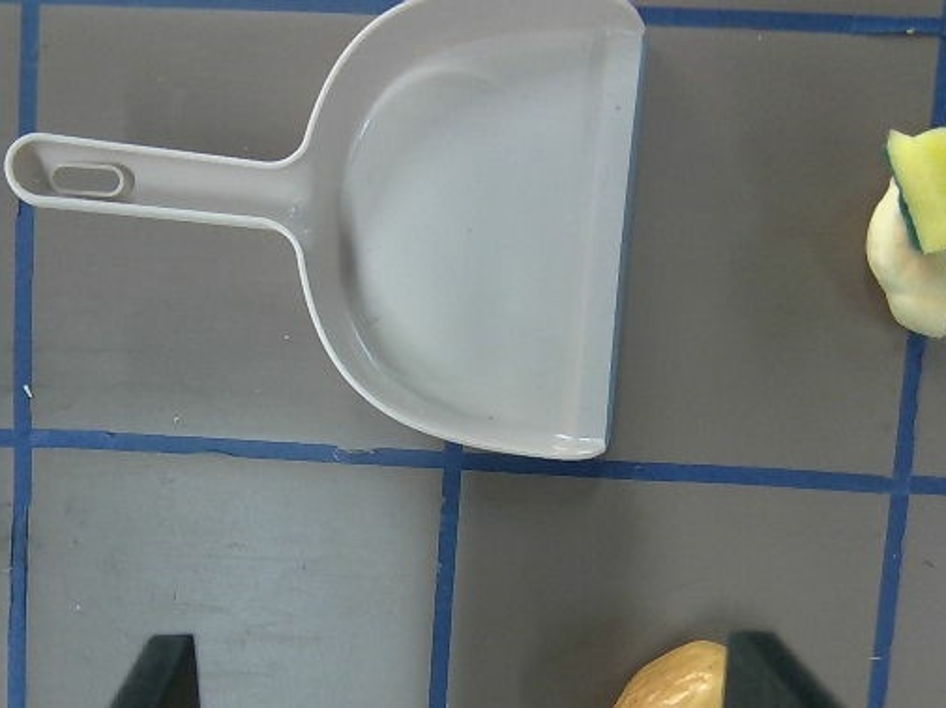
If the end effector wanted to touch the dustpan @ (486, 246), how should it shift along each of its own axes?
right: 2.8 cm / up: 7.9 cm / forward: 32.6 cm
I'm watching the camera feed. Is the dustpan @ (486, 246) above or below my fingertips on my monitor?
above
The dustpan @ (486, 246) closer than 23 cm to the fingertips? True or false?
false
